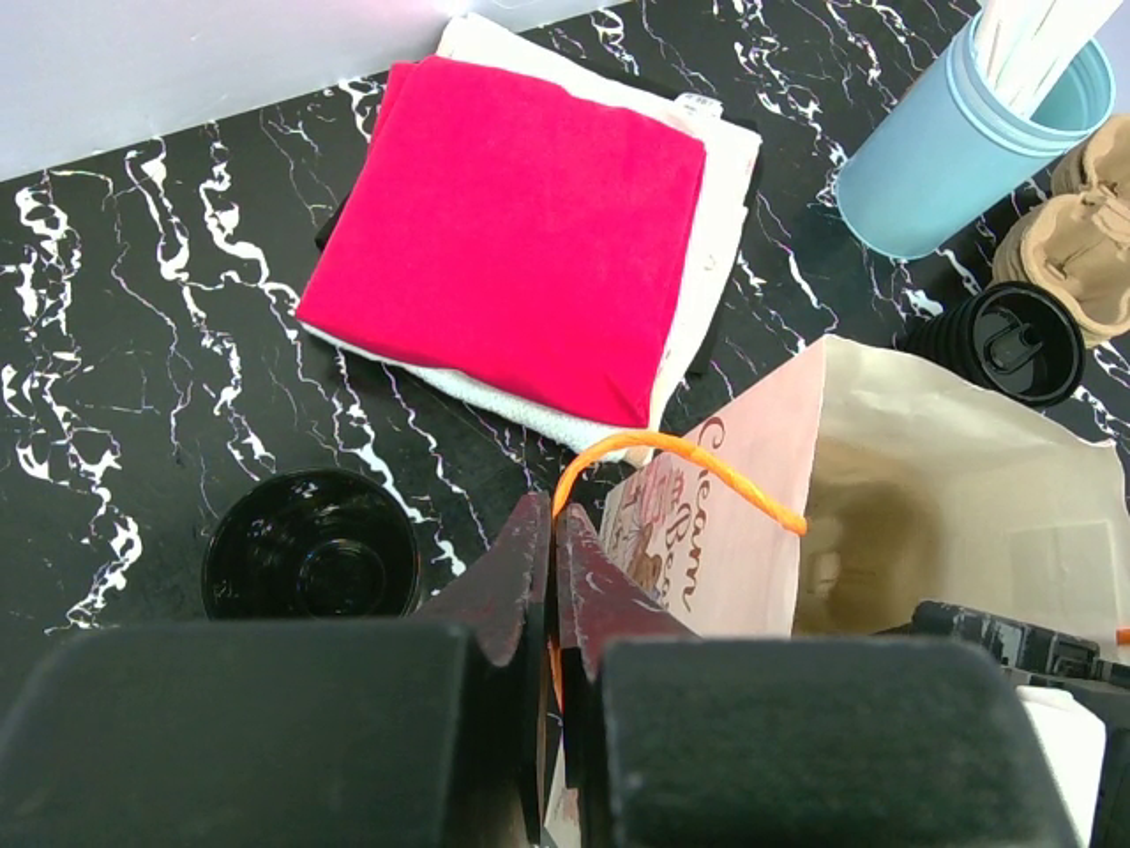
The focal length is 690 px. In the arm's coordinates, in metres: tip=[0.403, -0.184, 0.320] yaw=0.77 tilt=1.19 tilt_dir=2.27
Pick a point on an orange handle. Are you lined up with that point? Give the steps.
Orange handle: at (783, 513)
Going straight down, the gripper lands at: (558, 519)
Gap right in the picture ≈ 0.076 m
Gap up in the picture ≈ 0.014 m
Picture right, in the arm's axes = (cos(yaw), sin(yaw)) = (cos(0.77), sin(0.77)) = (0.718, 0.696)
Picture up, in the arm's axes = (-sin(yaw), cos(yaw)) = (-0.696, 0.718)
Move = gap right * picture right + gap up * picture up = 0.076 * (0.718, 0.696) + 0.014 * (-0.696, 0.718) = (0.045, 0.063) m
Target = tip + move = (0.403, -0.184) + (0.045, 0.063) = (0.448, -0.121) m
Distance to move = sqrt(0.045^2 + 0.063^2) = 0.077 m
Lined up (within 0.02 m)? 0.077 >= 0.02, so no
